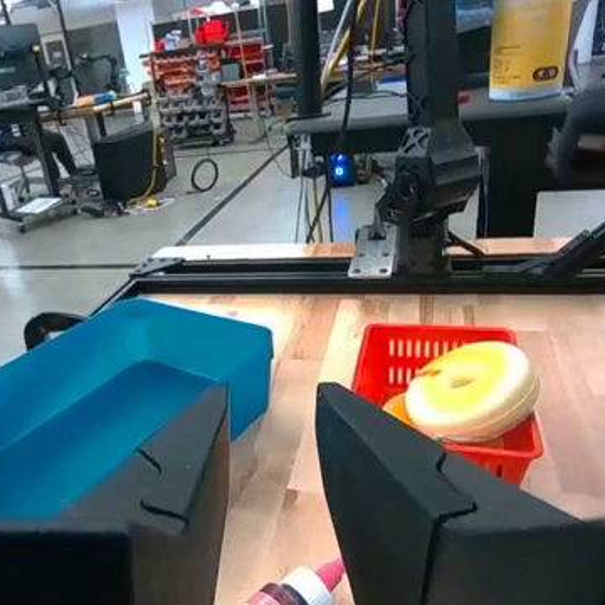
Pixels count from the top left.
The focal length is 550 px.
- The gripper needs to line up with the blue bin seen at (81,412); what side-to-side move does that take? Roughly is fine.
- 0.15 m left
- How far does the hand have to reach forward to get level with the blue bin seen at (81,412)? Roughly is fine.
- 0.34 m
